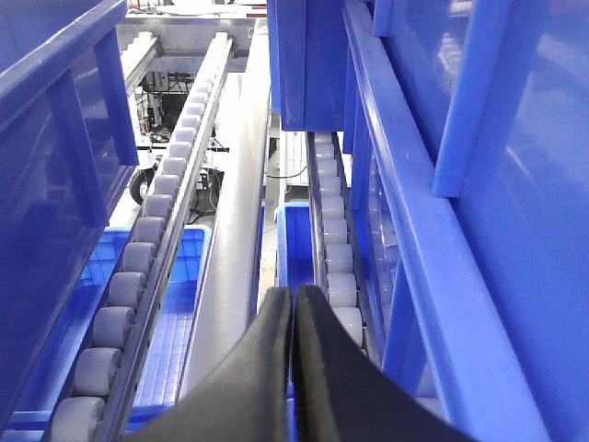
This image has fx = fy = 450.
my fingertips and the roller track, less than 150 mm apart? (Y/N) -> N
